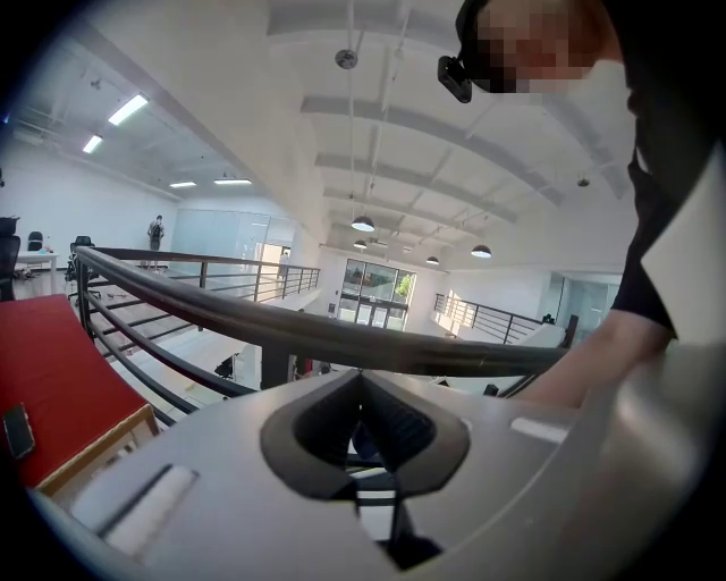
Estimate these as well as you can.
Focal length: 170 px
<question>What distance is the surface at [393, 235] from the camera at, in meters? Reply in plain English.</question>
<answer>Roughly 6.8 m from the viewpoint.</answer>
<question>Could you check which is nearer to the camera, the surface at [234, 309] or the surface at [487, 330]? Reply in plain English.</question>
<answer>The surface at [234, 309] is in front.</answer>
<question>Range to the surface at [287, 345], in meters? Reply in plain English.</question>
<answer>Its depth is about 0.3 m.</answer>
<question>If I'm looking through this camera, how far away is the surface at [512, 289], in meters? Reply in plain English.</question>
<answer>I'd estimate 3.8 m.</answer>
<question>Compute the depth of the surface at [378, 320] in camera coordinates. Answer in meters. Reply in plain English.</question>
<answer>Roughly 7.9 m from the viewpoint.</answer>
